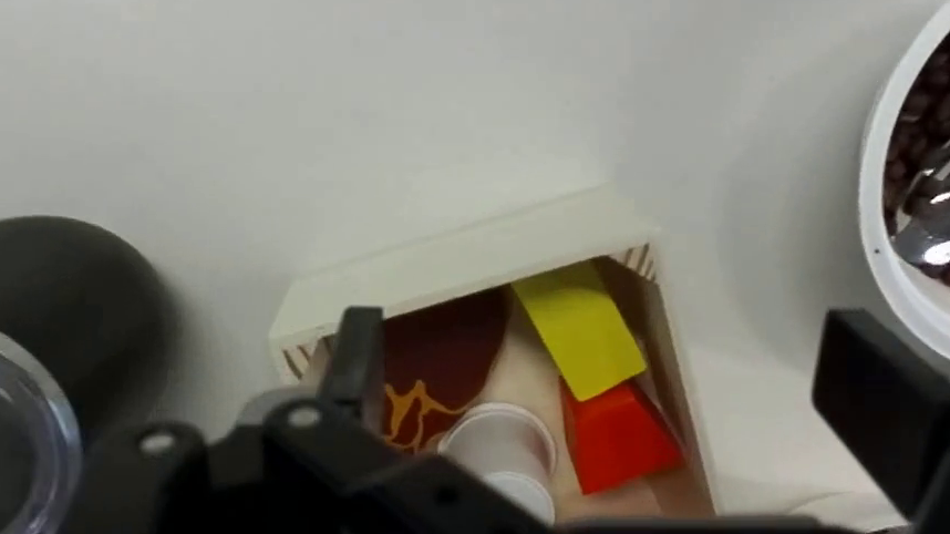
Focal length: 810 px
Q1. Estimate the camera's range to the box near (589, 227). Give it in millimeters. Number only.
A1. 286

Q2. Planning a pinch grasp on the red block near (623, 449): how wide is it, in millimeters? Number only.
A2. 36

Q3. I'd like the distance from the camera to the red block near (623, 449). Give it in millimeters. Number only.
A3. 302

